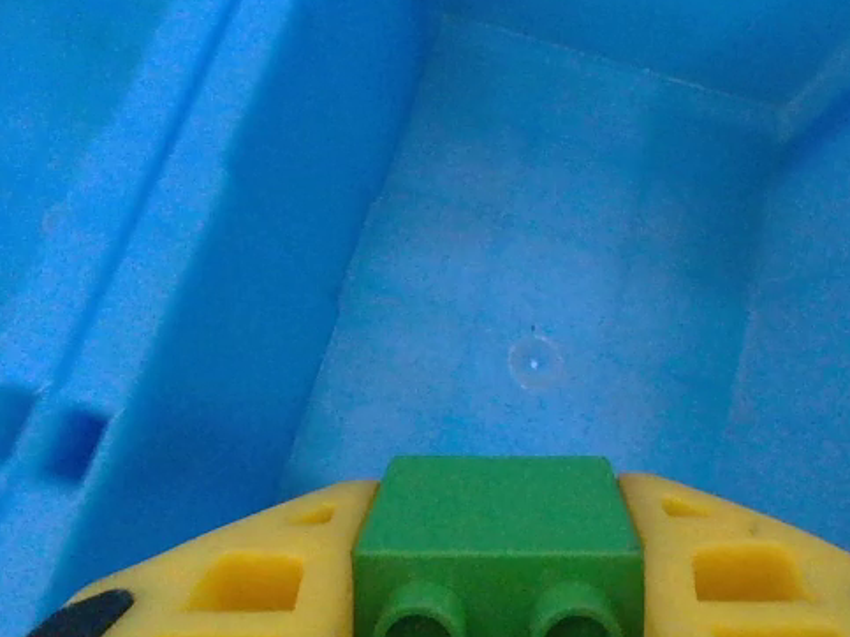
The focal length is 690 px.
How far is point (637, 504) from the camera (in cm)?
8.2
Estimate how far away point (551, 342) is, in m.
0.215
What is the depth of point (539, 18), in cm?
22.9
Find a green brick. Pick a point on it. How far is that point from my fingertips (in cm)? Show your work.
Where the fingertips would meet: at (495, 516), depth: about 9.3 cm
Green brick: at (497, 519), depth: about 7.4 cm
Ahead = object depth - fingertip depth = 7.4 - 9.3 = -1.9 cm
Right of the fingertips: about 0.0 cm
Down from the fingertips: about -0.7 cm
Distance = sqrt(ahead^2 + right^2 + down^2) = sqrt((-1.9)^2 + 0.0^2 + (-0.7)^2) = 2.0 cm
